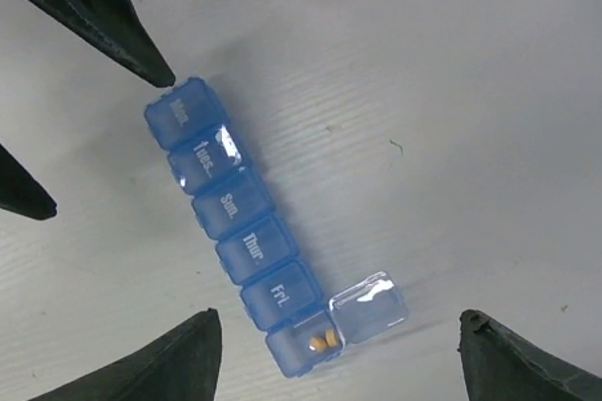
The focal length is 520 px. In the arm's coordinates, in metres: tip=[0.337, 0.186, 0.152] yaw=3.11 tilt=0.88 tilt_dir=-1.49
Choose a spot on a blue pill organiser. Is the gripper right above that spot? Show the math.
Blue pill organiser: at (310, 327)
Going straight down, the gripper lands at: (375, 287)
Gap right in the picture ≈ -0.033 m
Gap up in the picture ≈ -0.020 m
Picture right, in the arm's axes = (cos(yaw), sin(yaw)) = (cos(3.11), sin(3.11)) = (-1.000, 0.032)
Picture up, in the arm's axes = (-sin(yaw), cos(yaw)) = (-0.032, -1.000)
Move = gap right × picture right + gap up × picture up = -0.033 × (-1.000, 0.032) + (-0.020) × (-0.032, -1.000) = (0.034, 0.019) m
Target = tip + move = (0.337, 0.186) + (0.034, 0.019) = (0.371, 0.205) m
Distance to move = √(0.034² + 0.019²) = 0.039 m
Lined up (within 0.02 m)? 0.039 ≥ 0.02, so no
